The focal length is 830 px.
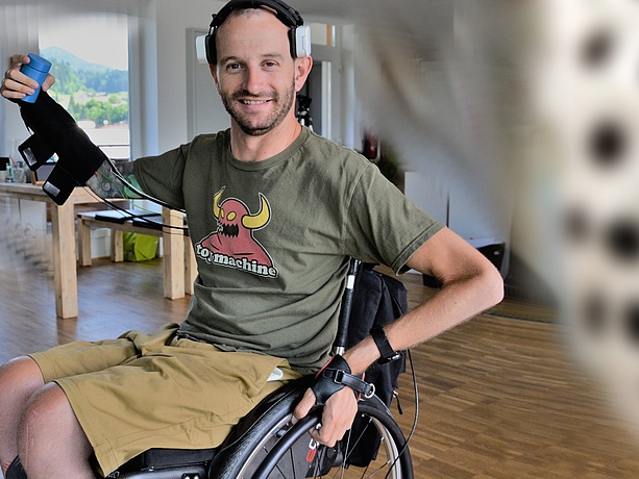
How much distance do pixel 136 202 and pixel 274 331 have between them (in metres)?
0.80

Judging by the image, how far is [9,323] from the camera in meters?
3.18

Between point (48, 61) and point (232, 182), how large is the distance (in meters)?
0.33

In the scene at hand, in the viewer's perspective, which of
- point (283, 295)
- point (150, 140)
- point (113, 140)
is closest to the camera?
point (113, 140)

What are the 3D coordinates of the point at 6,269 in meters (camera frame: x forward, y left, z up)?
(0.65, 0.24, -0.02)

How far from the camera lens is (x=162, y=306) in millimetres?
3530

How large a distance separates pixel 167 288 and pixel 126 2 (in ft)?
11.1

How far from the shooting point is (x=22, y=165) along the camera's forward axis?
1.30m

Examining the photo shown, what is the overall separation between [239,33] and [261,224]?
28 centimetres

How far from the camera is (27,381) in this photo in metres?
1.15

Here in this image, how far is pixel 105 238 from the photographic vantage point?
4.77m

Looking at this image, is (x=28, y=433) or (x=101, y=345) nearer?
(x=28, y=433)

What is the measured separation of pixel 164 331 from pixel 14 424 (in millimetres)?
235

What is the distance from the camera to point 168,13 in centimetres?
49

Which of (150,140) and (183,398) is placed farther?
(150,140)

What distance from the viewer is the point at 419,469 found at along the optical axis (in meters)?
1.82

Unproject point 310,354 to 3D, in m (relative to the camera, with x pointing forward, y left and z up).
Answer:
(1.16, 0.01, -0.16)

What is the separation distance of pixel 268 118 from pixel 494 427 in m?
1.26

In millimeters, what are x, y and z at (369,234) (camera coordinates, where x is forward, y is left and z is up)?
(1083, -65, 6)

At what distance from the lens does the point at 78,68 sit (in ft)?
1.78

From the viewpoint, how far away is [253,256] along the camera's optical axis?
116 cm

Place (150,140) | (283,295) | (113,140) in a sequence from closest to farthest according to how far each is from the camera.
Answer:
1. (113,140)
2. (283,295)
3. (150,140)

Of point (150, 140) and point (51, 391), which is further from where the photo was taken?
point (150, 140)
